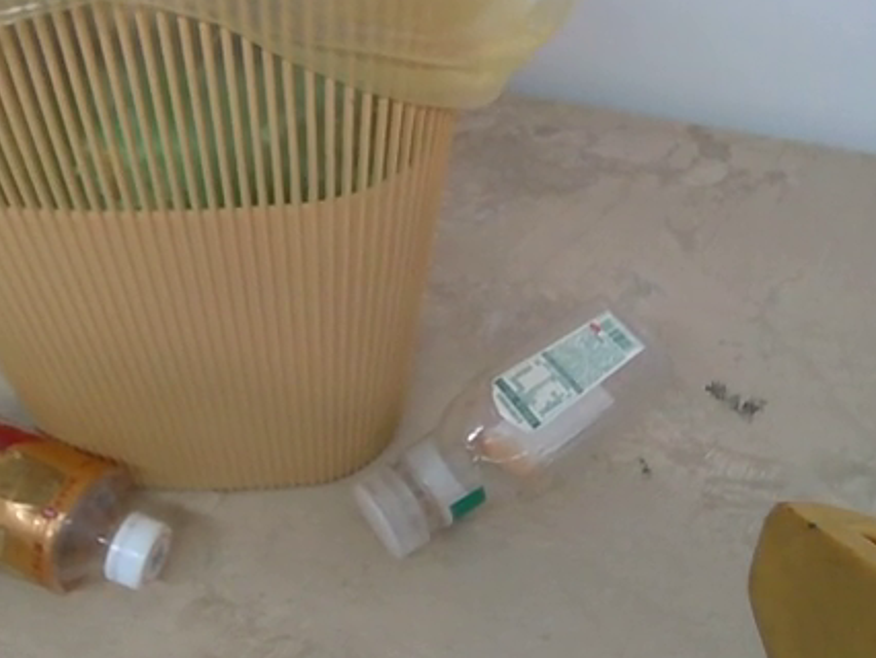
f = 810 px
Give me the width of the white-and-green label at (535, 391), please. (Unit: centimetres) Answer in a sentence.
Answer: The white-and-green label at (535, 391) has a width of 2.7 cm.
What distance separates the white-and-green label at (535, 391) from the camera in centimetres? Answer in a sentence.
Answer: The white-and-green label at (535, 391) sits 37.8 cm from the camera.
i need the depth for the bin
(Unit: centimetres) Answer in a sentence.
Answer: As far as I can tell, the bin is 23.7 cm from the camera.
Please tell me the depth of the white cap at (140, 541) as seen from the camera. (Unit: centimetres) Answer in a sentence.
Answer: From the viewpoint of this photo, the white cap at (140, 541) is 34.9 cm away.
